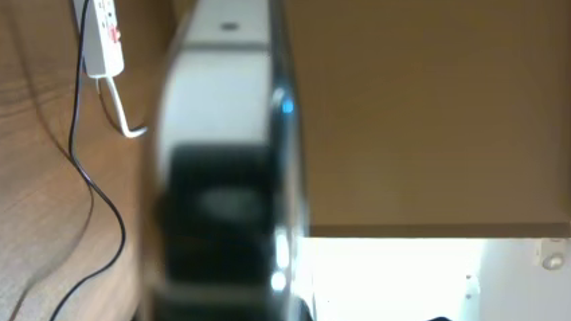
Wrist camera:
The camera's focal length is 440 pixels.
Input: Give the depth of point (519, 259) relative to the camera. Use a full sentence.
Output: Point (519, 259) is at a depth of 229.7 centimeters.
Input: Point (481, 46) and point (12, 46): which one is nearer to the camera? Use a full sentence.
Output: Between point (481, 46) and point (12, 46), the one that comes first in depth is point (12, 46).
Input: How far does the camera sit from point (77, 12)? Use a full sentence.
Output: The camera depth at point (77, 12) is 45.8 centimeters.
